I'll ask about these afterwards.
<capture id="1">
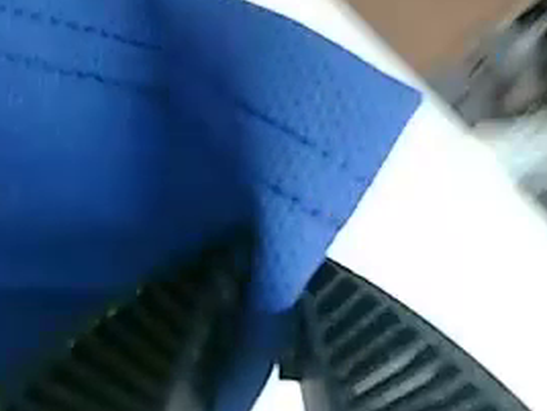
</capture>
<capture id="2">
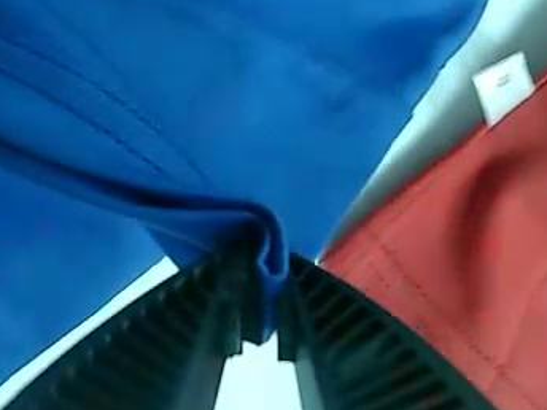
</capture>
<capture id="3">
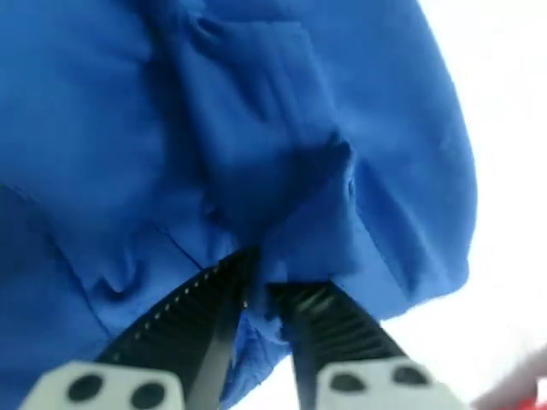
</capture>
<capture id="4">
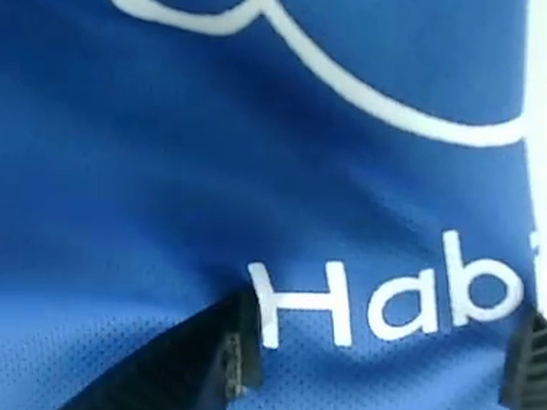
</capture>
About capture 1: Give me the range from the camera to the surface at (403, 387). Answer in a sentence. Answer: Looking through the camera, the surface at (403, 387) is about 10.2 cm away.
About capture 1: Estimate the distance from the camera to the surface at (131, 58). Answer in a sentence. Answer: The surface at (131, 58) is at a depth of 13.7 cm.
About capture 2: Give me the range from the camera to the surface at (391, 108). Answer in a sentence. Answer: The range from the camera to the surface at (391, 108) is 19.6 cm.
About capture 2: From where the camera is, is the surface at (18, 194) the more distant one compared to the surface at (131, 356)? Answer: yes
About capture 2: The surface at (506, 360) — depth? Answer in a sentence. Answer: The surface at (506, 360) sits 20.9 cm from the camera.
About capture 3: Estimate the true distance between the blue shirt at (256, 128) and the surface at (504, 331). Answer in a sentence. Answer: The segment joining the blue shirt at (256, 128) and the surface at (504, 331) has a length of 15.1 cm.
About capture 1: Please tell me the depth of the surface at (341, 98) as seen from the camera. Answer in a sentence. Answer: The surface at (341, 98) lies at roughly 13.1 cm from the camera.
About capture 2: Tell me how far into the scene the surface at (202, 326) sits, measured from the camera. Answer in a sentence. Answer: The surface at (202, 326) sits 11.2 cm from the camera.
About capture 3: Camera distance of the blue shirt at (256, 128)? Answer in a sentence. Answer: Along the camera's viewing axis, the blue shirt at (256, 128) is 13.5 cm out.
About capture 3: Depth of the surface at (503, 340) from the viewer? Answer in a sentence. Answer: The distance from the camera to the surface at (503, 340) is 18.4 cm.
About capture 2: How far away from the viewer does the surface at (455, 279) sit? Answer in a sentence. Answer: In camera coordinates, the surface at (455, 279) has a depth of 20.5 cm.
